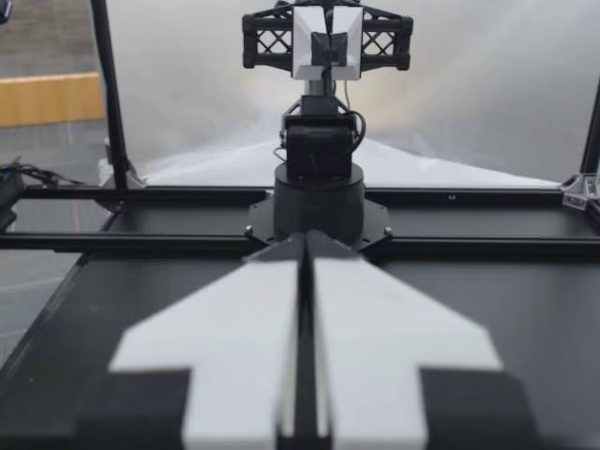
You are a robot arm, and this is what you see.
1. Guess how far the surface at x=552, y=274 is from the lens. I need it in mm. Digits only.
702
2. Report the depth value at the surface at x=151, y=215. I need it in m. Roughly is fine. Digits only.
0.88
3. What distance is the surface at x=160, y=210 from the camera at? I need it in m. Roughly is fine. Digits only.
0.89
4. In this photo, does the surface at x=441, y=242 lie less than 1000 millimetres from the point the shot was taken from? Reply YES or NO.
YES
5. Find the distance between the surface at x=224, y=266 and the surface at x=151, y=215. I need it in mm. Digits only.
201
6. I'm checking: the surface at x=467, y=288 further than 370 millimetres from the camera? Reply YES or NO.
YES
